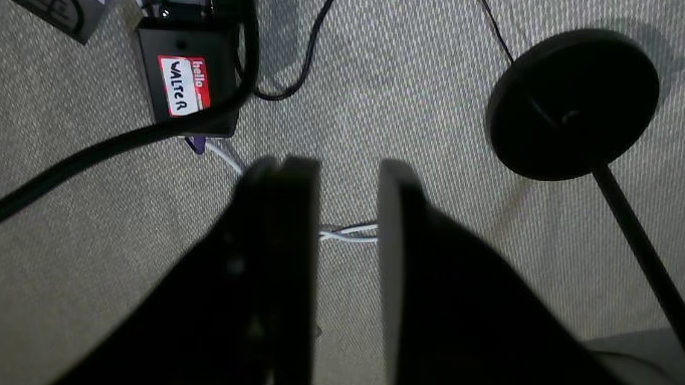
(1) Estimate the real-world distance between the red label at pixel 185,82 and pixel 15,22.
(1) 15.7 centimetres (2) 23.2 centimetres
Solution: (2)
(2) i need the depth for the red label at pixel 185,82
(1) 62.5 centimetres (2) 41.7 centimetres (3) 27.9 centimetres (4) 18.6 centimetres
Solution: (1)
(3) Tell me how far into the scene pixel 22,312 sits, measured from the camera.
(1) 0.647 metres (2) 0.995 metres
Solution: (2)
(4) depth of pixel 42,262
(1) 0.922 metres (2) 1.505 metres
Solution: (1)
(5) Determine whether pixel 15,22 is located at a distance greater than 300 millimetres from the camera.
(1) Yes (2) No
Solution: (1)
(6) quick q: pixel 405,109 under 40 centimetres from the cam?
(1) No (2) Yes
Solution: (1)
